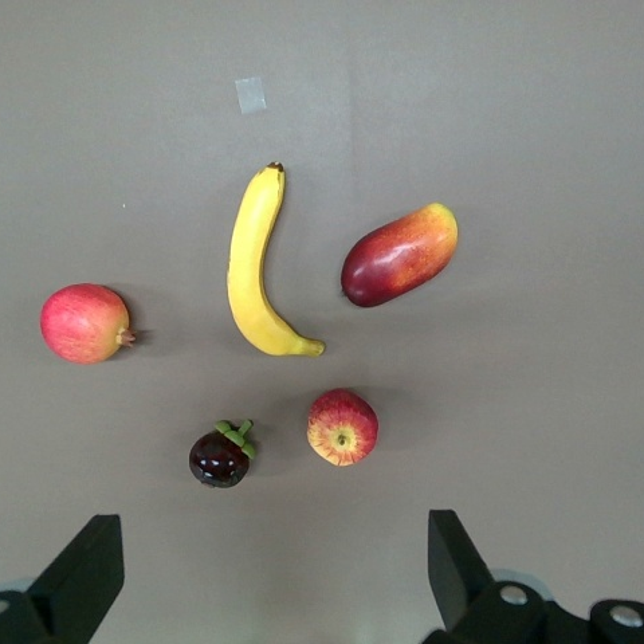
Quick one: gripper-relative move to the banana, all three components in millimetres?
left: 39 / up: 35 / forward: 343

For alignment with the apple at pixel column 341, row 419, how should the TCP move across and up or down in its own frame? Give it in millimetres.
right: 39 / down: 57

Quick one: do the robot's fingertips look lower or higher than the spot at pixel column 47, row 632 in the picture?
higher

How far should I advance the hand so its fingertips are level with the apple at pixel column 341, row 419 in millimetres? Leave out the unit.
340

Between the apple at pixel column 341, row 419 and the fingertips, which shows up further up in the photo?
the apple at pixel column 341, row 419

